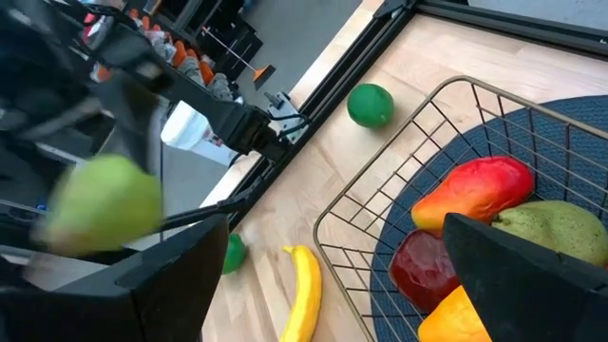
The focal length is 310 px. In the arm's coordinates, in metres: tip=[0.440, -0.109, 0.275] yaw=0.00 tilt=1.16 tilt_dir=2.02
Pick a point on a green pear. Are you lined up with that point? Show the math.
Green pear: pixel (554, 223)
Spot straight below the gripper: (534, 322)
Gap right in the image ≈ 0.050 m
Gap up in the image ≈ 0.055 m
Image right, in the arm's axes = (cos(yaw), sin(yaw)) = (cos(0.00), sin(0.00)) = (1.000, 0.000)
Image up, in the arm's axes = (-sin(yaw), cos(yaw)) = (0.000, 1.000)
Move = gap right × image right + gap up × image up = 0.050 × (1.000, 0.000) + 0.055 × (0.000, 1.000) = (0.050, 0.055) m
Goal = tip + move = (0.440, -0.109) + (0.050, 0.055) = (0.490, -0.054) m
Length of the move = √(0.050² + 0.055²) = 0.074 m
Lined up (within 0.02 m)? 0.074 ≥ 0.02, so no
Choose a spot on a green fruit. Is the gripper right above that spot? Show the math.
Green fruit: pixel (370, 105)
Spot straight below the gripper: (534, 322)
Gap right in the image ≈ -0.090 m
Gap up in the image ≈ 0.298 m
Image right, in the arm's axes = (cos(yaw), sin(yaw)) = (cos(0.00), sin(0.00)) = (1.000, 0.000)
Image up, in the arm's axes = (-sin(yaw), cos(yaw)) = (0.000, 1.000)
Move = gap right × image right + gap up × image up = -0.090 × (1.000, 0.000) + 0.298 × (0.000, 1.000) = (-0.090, 0.298) m
Goal = tip + move = (0.440, -0.109) + (-0.090, 0.298) = (0.350, 0.189) m
Length of the move = √((-0.090)² + 0.298²) = 0.311 m
Lined up (within 0.02 m)? 0.311 ≥ 0.02, so no
